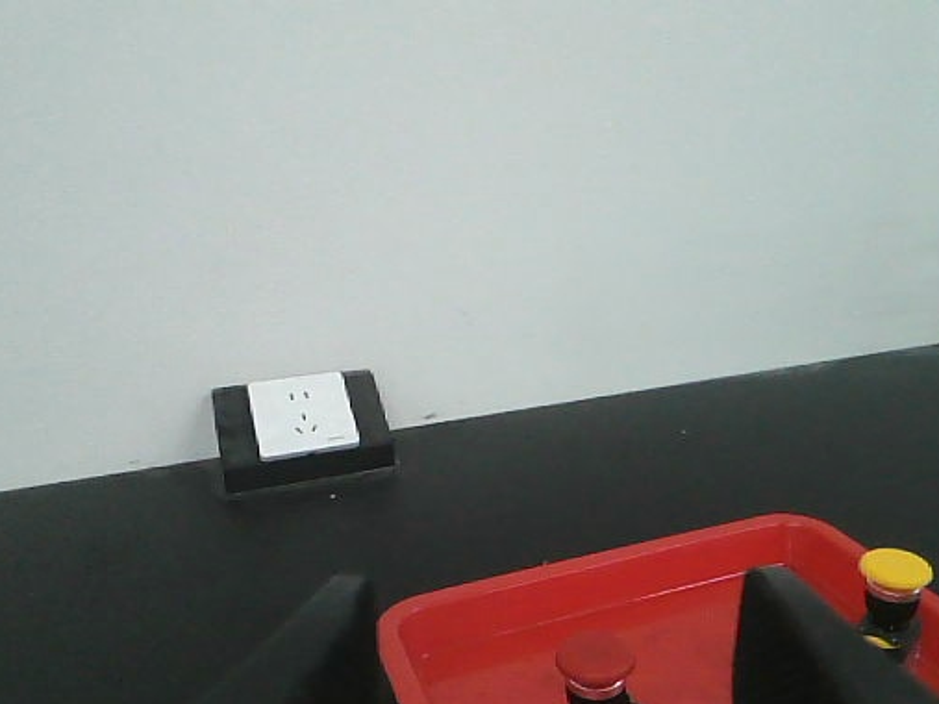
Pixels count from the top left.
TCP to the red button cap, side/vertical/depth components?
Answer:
2.0 cm right, then 20.5 cm down, then 26.0 cm forward
